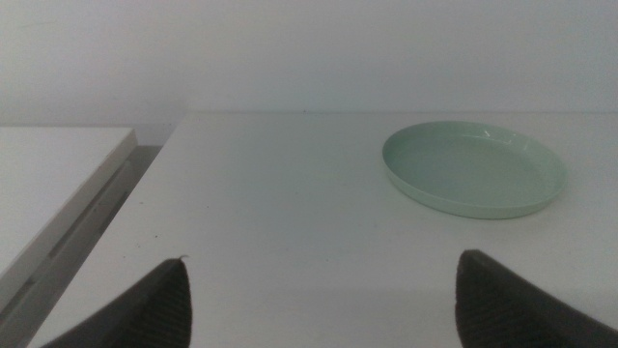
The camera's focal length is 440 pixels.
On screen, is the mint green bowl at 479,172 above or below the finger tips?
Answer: The mint green bowl at 479,172 appears above the finger tips in the camera image.
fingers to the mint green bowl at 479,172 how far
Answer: Close to 0.397 meters.
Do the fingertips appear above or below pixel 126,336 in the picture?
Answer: In the picture, the fingertips are above pixel 126,336.
